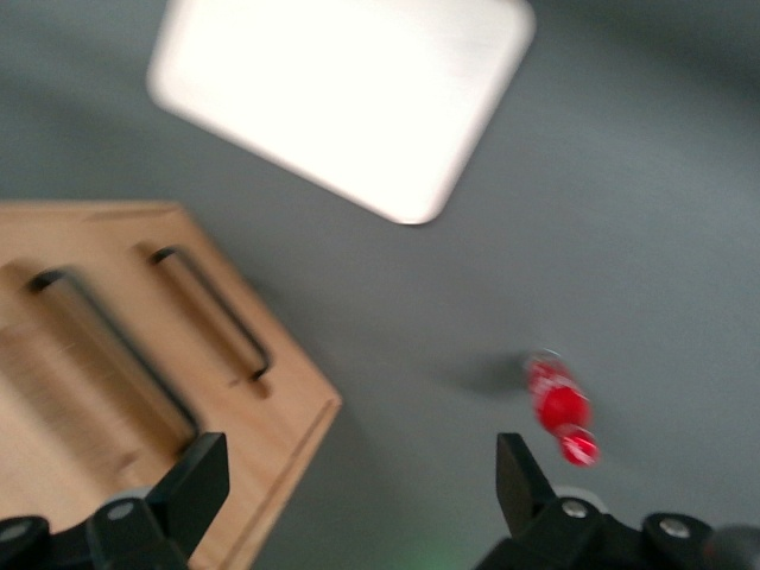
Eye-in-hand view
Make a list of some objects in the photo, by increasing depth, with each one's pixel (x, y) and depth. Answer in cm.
1. wooden drawer box: [80, 426]; 29.7 cm
2. red bottle: [559, 404]; 45.8 cm
3. white rectangular tray: [381, 105]; 53.5 cm

